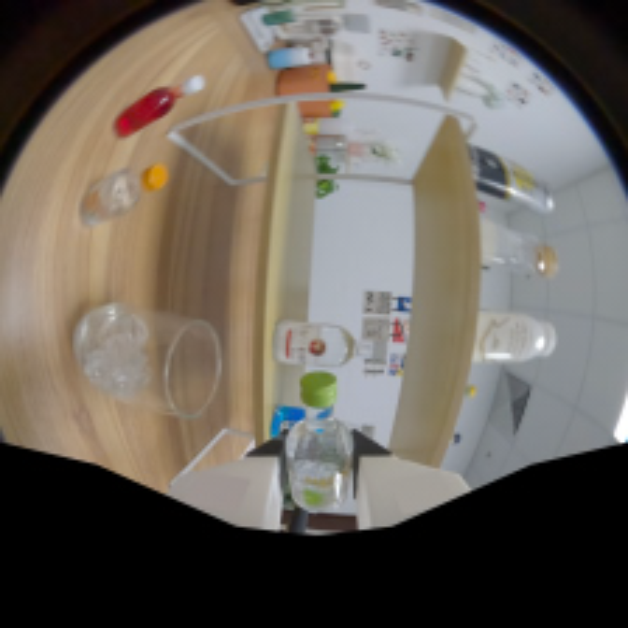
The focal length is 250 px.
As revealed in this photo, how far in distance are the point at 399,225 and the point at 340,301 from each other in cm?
82.2

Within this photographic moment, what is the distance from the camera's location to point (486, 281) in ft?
5.95

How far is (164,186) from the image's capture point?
0.22 m

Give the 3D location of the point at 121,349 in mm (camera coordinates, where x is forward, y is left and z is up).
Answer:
(107, 110, -19)

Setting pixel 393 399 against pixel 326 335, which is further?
pixel 393 399

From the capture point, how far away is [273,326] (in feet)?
0.68

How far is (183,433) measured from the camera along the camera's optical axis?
0.980 ft

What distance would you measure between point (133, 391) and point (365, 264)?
196.8 centimetres

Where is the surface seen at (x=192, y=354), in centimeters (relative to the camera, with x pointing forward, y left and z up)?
(16.2, 8.9, -2.9)

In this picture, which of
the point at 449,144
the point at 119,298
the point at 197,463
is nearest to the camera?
the point at 449,144

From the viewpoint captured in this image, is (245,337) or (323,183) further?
(323,183)

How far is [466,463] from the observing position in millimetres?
1981

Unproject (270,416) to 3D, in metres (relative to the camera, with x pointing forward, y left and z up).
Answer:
(0.213, 0.041, -0.094)

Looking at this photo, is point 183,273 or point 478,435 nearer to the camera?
point 183,273

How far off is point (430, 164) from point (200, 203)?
12.66 inches

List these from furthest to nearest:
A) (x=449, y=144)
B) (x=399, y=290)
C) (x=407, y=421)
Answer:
(x=399, y=290) > (x=407, y=421) > (x=449, y=144)

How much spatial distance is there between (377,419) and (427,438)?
207.5cm

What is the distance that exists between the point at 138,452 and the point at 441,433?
1.080 feet

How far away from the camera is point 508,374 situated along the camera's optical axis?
1720 millimetres

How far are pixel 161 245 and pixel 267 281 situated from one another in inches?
6.72

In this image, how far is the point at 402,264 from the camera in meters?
1.91

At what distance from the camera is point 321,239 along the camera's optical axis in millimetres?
1970

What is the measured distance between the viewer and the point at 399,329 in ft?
6.44
